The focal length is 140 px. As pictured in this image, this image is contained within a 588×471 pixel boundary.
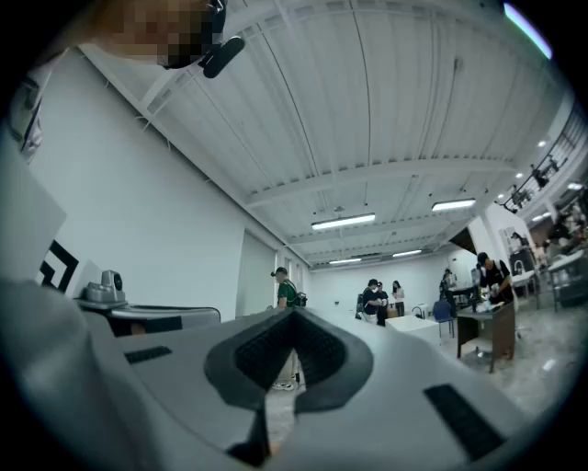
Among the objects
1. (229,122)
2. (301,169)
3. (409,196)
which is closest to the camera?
(229,122)

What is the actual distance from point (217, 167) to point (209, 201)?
48.2cm

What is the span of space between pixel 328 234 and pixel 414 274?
396.9 centimetres

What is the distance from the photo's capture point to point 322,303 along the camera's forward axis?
526.7 cm

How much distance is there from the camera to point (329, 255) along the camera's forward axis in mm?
4910

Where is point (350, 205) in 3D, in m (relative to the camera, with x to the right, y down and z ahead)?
(1.089, -0.639, 2.551)

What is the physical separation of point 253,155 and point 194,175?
2.662 ft

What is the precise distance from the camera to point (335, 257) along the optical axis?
191.21 inches

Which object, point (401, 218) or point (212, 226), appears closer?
point (212, 226)

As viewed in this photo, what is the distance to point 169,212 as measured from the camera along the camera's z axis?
45.48 inches

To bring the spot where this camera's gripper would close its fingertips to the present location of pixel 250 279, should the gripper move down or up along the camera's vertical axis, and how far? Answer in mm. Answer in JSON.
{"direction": "down", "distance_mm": 728}

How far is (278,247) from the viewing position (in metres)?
3.704

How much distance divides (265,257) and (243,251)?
81.6 cm

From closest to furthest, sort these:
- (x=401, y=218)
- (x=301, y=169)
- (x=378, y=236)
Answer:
(x=301, y=169) → (x=401, y=218) → (x=378, y=236)

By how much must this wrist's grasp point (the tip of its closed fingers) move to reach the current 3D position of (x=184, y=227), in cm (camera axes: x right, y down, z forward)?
(-122.9, -17.4, 121.0)

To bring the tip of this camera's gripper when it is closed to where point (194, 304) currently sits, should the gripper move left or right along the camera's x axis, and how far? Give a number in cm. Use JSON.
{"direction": "left", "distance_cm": 110.8}

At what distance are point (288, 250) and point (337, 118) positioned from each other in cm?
357.2

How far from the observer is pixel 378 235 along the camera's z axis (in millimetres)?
3814

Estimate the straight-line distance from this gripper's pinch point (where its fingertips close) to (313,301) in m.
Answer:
5.843

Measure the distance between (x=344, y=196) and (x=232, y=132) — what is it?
194.8cm

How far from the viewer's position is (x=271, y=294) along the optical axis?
3.198 metres

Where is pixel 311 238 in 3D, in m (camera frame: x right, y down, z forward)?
(0.465, 0.007, 3.667)

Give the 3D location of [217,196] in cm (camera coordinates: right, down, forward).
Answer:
(-114.4, -62.4, 185.7)

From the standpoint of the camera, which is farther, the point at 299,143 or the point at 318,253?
the point at 318,253

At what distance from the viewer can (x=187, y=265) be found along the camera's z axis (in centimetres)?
129.9

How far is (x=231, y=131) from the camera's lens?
1.249m

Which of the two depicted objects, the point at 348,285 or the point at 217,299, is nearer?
the point at 217,299
